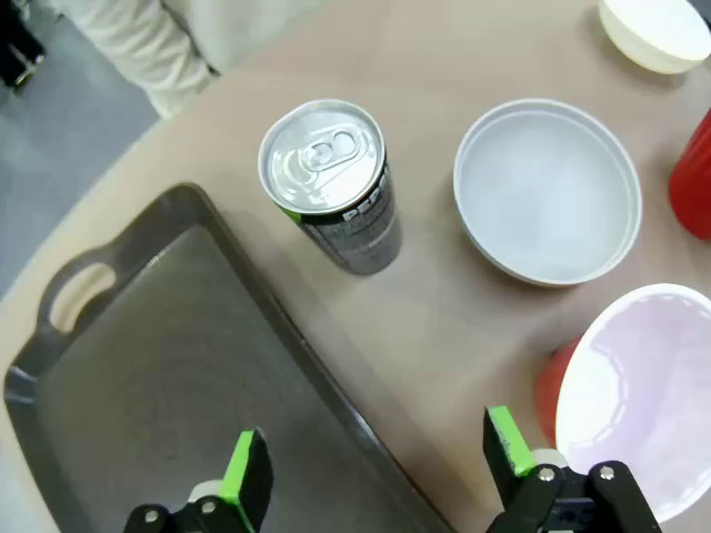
### Is the point at x=331, y=16 more in the foreground than the point at x=337, y=422? Reply YES or NO.
NO

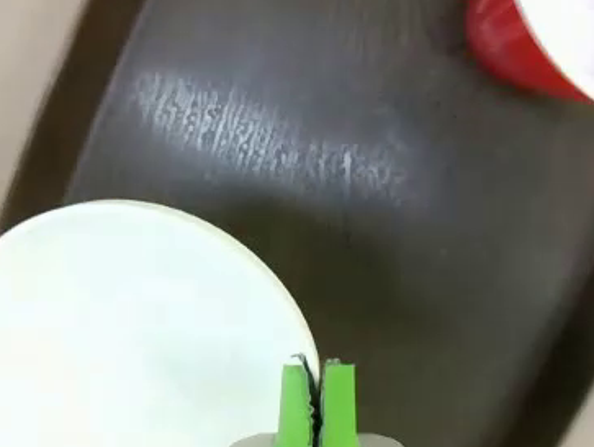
### Is the point at x=447, y=311 more in the foreground than the point at x=28, y=338? Reply YES or NO.
NO

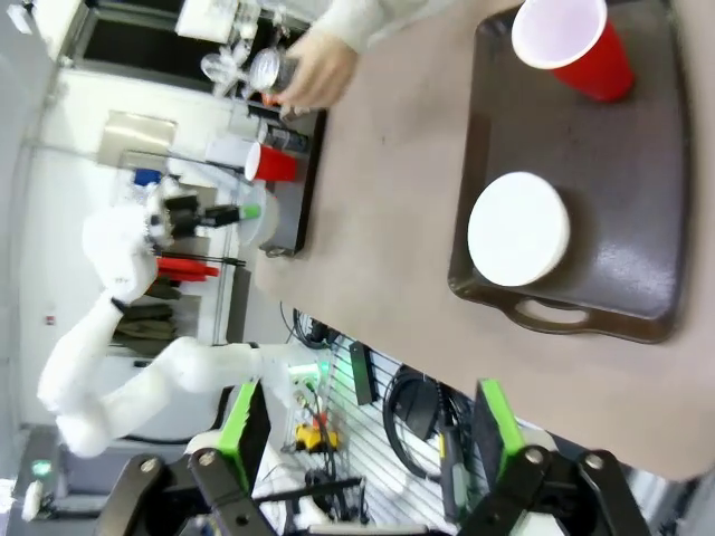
### Is the point at x=115, y=232 more in the foreground than the point at x=493, y=120? Reply YES or NO.
NO

